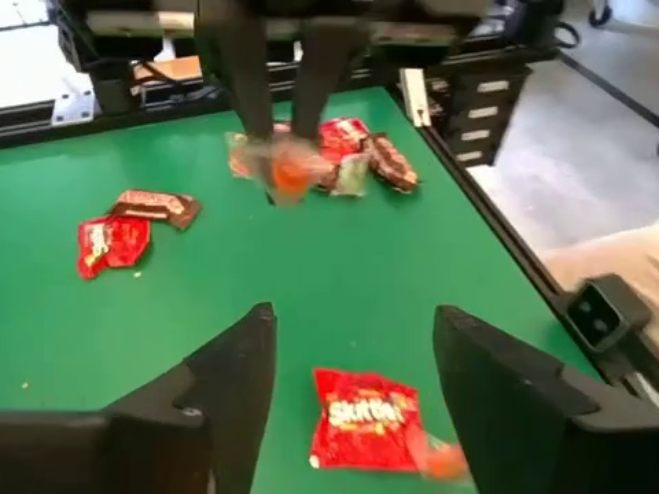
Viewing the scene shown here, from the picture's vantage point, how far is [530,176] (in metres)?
1.80

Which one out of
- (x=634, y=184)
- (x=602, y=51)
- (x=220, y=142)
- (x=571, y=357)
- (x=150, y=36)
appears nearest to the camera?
(x=150, y=36)

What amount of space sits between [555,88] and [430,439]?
7.801 ft

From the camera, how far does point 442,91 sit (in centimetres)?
68.0

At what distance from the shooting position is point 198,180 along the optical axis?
1.611 feet

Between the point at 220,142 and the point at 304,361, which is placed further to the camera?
the point at 220,142

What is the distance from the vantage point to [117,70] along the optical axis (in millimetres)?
516

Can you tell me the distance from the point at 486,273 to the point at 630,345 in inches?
4.71

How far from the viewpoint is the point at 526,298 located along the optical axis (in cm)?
39.9

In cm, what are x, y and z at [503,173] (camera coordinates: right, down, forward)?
(68.4, -29.0, 180.6)

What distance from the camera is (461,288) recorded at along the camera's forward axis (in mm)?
403

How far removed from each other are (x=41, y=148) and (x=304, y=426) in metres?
0.47

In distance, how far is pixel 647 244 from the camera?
0.64 meters

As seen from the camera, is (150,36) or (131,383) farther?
(131,383)

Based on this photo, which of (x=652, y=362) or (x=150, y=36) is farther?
(x=652, y=362)

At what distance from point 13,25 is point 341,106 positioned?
2.99 m

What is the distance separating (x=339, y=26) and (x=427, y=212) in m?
0.30

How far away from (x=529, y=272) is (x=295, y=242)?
0.22 meters

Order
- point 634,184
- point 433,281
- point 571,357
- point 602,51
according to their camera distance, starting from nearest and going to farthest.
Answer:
point 571,357 → point 433,281 → point 634,184 → point 602,51

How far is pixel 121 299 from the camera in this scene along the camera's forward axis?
1.257 ft

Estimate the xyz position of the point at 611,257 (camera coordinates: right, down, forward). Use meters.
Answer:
(0.398, 0.015, 0.651)

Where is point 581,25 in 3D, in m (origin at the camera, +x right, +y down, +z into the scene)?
(1.443, -1.275, 2.644)

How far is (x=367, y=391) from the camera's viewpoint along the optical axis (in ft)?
1.06
